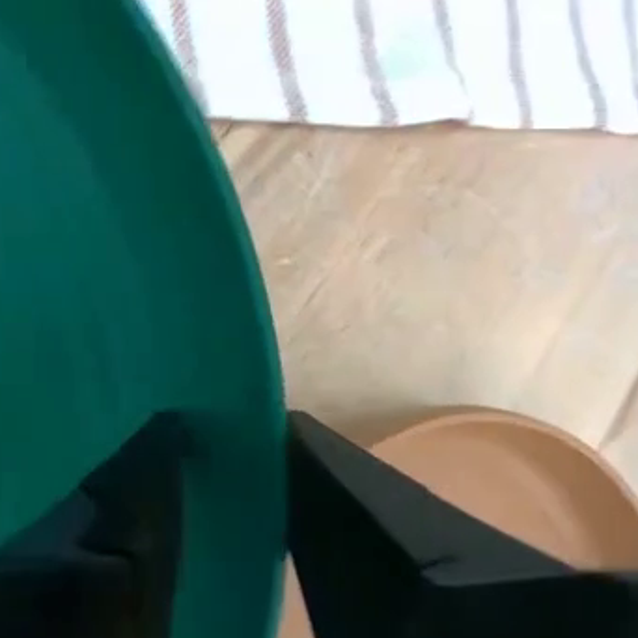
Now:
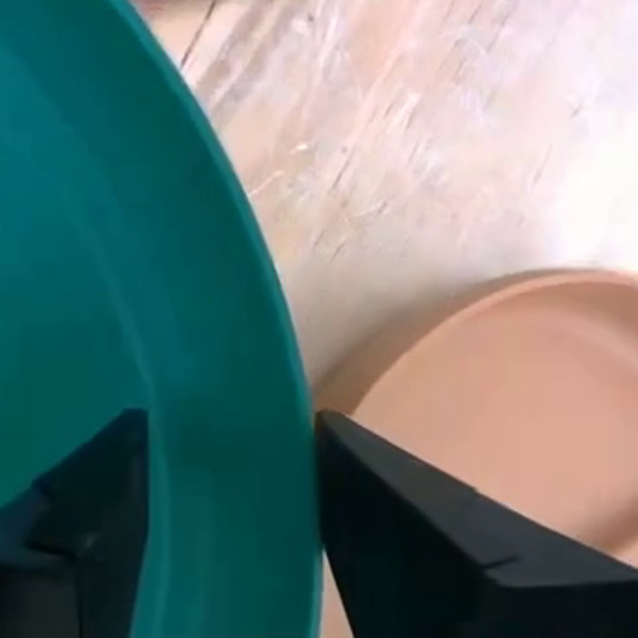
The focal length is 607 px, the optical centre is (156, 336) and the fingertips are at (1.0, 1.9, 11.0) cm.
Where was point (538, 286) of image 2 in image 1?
[473, 420]
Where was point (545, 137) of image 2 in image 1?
[491, 291]
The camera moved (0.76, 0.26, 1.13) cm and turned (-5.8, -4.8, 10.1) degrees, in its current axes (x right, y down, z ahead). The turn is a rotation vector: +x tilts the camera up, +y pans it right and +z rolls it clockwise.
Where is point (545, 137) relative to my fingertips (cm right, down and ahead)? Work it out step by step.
Same point in image 1: (491, 291)
Lens distortion: small, but there's too little parallax to triangulate reliably
Depth ≈ 16.9 cm
Right of the camera ≈ 11.0 cm
Down from the camera ≈ -5.6 cm
Offset = (right, down, depth) - fingertips = (11.0, -5.6, 16.9) - (1.0, 1.9, 11.0) = (10.0, -7.5, 5.9) cm
Is that point where the fingertips would close? no
